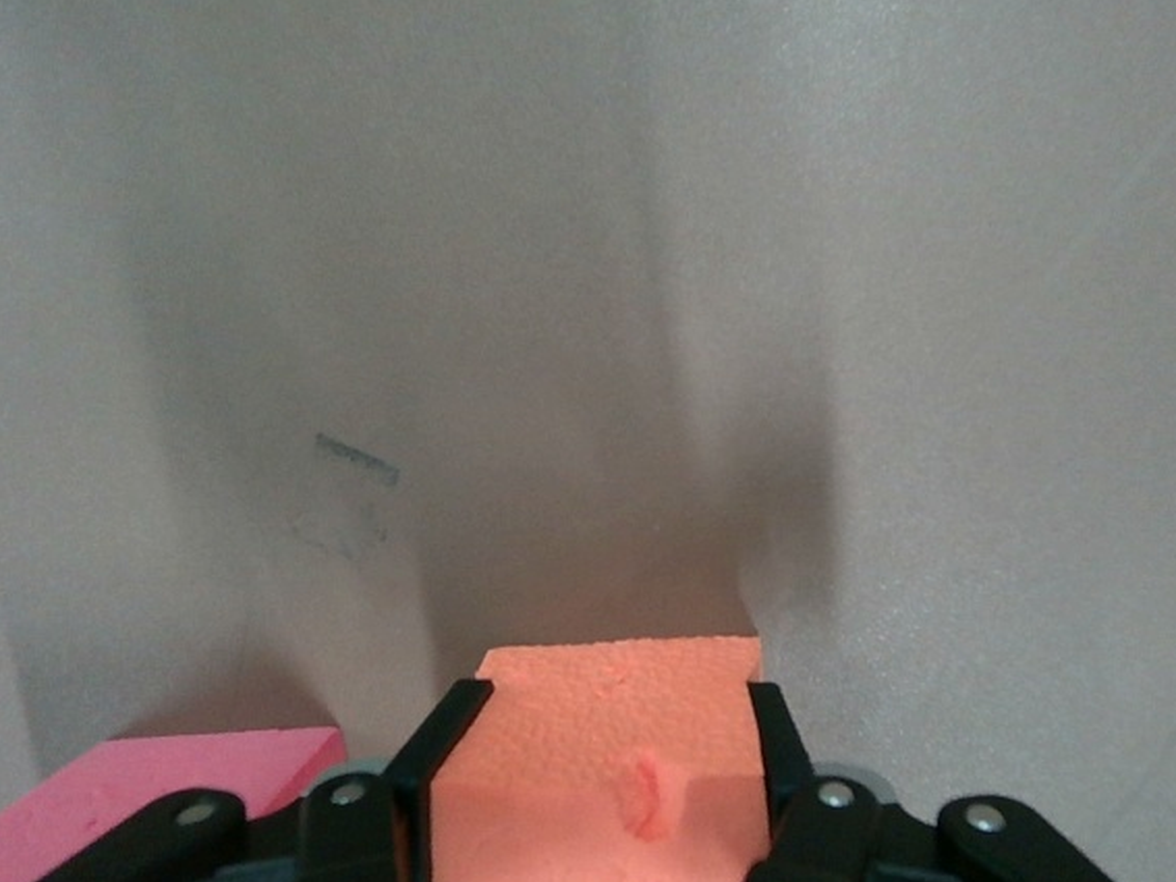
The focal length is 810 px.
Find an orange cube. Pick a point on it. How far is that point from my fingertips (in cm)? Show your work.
Where the fingertips would meet: at (615, 757), depth ≈ 16.4 cm
Orange cube: at (602, 775), depth ≈ 12.9 cm
Ahead = object depth - fingertip depth = 12.9 - 16.4 = -3.5 cm
Right of the fingertips ≈ 0.0 cm
Down from the fingertips ≈ -1.0 cm
Total distance = √(ahead² + right² + down²) = √((-3.5)² + 0.0² + (-1.0)²) = 3.6 cm
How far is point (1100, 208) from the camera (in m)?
0.158
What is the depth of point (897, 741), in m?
0.177
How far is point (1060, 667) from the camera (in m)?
0.172
